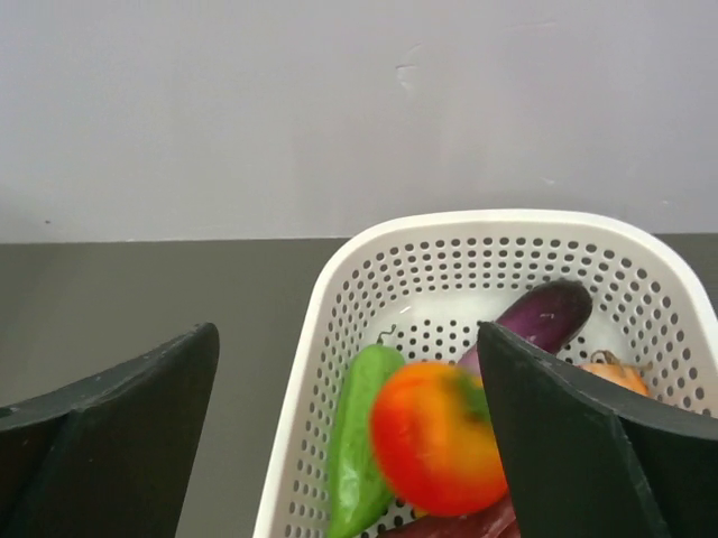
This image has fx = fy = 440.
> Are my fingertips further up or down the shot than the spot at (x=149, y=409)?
up
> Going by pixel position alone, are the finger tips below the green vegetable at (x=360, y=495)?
no
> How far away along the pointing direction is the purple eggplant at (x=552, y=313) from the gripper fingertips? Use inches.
3.6in
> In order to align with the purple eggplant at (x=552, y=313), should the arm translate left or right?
right
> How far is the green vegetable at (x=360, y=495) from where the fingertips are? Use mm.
161mm
